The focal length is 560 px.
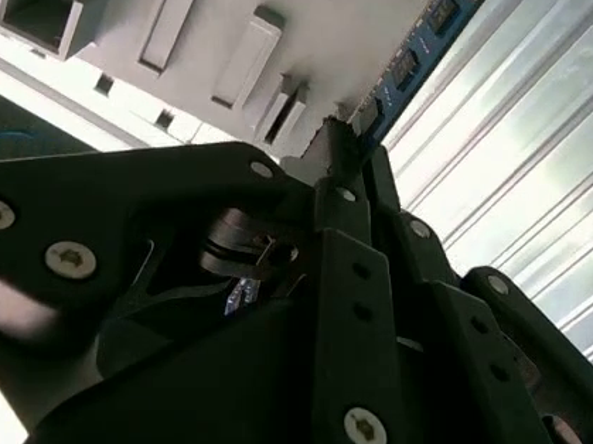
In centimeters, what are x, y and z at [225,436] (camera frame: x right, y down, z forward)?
(-0.8, 2.5, 6.7)

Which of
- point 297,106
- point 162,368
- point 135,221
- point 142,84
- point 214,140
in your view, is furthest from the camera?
point 214,140

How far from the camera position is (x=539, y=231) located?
0.367 m

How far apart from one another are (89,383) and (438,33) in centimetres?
11.3

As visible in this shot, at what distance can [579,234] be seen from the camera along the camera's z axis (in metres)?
0.366

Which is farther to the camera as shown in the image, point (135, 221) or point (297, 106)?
point (297, 106)

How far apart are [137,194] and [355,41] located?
0.762 feet

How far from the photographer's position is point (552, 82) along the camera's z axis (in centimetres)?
31.0

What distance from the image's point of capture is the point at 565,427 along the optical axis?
103 millimetres

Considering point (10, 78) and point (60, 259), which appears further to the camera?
point (10, 78)

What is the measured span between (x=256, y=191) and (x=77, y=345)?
48 mm

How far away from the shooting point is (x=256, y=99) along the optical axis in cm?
31.9

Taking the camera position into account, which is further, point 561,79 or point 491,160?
point 491,160

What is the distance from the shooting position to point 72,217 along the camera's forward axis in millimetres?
83

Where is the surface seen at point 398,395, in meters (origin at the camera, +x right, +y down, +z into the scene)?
(0.014, 0.023, 0.076)

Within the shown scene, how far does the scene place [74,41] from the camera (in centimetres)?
27.3

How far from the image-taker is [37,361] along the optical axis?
75 millimetres

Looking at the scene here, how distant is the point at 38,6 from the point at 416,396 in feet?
0.945

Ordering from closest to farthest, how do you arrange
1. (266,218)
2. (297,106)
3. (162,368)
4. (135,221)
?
(162,368) → (135,221) → (266,218) → (297,106)

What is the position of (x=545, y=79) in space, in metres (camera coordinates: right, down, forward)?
(0.141, -0.080, 0.310)

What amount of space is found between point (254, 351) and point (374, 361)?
17 millimetres

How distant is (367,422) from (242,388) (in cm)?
1.7

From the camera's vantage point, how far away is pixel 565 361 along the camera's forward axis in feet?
0.357
